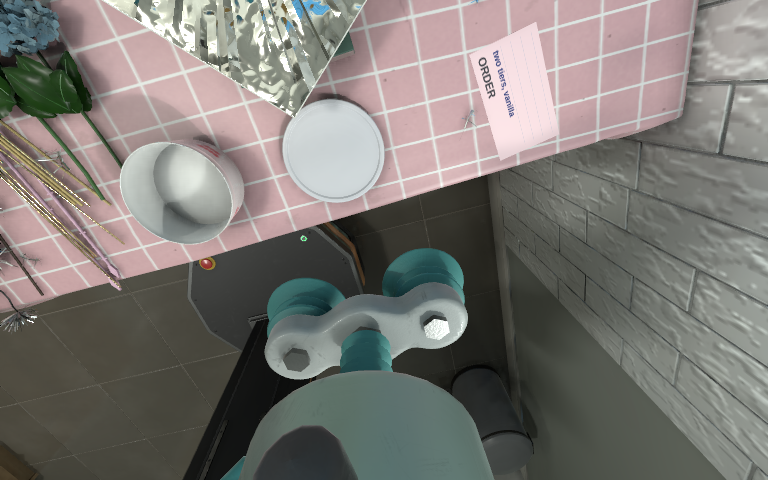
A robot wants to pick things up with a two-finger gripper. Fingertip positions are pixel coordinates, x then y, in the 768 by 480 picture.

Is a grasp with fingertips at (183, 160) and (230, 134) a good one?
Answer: Yes

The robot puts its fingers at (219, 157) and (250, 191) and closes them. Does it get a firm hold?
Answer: No

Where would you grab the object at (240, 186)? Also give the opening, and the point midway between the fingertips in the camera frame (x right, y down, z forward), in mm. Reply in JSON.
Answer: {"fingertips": [[215, 170], [241, 159]], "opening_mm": 34, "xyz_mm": [-176, -85, 367]}

